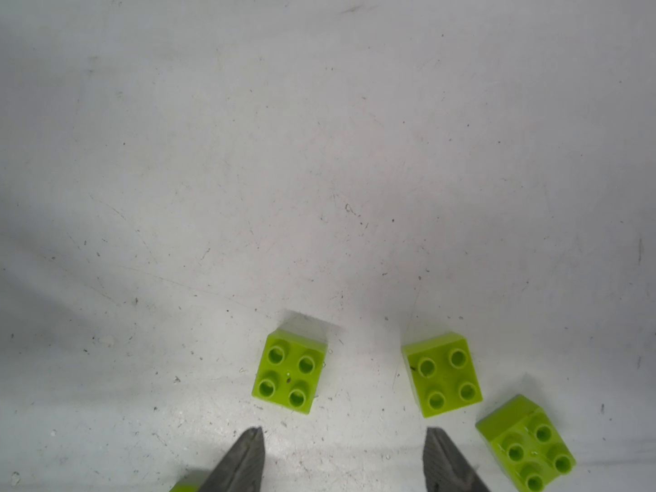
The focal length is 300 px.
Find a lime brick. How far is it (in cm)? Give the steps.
Position in the image: (293, 355)
Endpoints: (260, 361), (318, 379)
Apparent size = √((318 − 260)² + (379 − 361)²) = 61 px
True size ≈ 3.1 cm
Distance = focal length × true size / apparent size = 300 × 3.1 / 61 = 15.2 cm
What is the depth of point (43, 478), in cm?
17.2
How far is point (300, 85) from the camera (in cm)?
17.9
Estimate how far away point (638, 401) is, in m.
0.168
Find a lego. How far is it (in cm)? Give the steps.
Position in the image: (529, 448)
Endpoints: (500, 463), (553, 427)
Apparent size = √((553 − 500)² + (463 − 427)²) = 64 px
True size ≈ 3.1 cm
Distance = focal length × true size / apparent size = 300 × 3.1 / 64 = 14.5 cm
